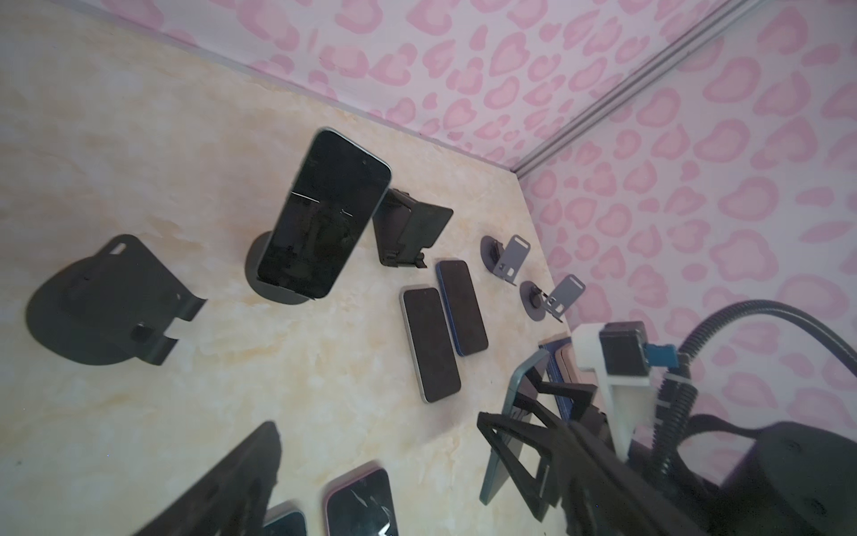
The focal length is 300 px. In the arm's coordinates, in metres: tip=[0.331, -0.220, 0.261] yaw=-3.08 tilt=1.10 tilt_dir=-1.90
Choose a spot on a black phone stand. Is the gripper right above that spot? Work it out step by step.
Black phone stand: pixel (409, 222)
Going straight down, the gripper lands at: (246, 445)
Error right in the image ~ 0.117 m
Error up in the image ~ 0.234 m
Image right, in the arm's axes = (cos(yaw), sin(yaw)) = (cos(-3.08), sin(-3.08)) = (-0.998, -0.062)
Image up, in the arm's axes = (-sin(yaw), cos(yaw)) = (0.062, -0.998)
Move = error right * image right + error up * image up = 0.117 * (-0.998, -0.062) + 0.234 * (0.062, -0.998) = (-0.102, -0.241) m
Goal = tip + move = (0.331, -0.220) + (-0.102, -0.241) = (0.229, -0.461) m
Distance to move = sqrt((-0.102)**2 + (-0.241)**2) = 0.262 m
Lined up (within 0.02 m)? 0.262 >= 0.02, so no
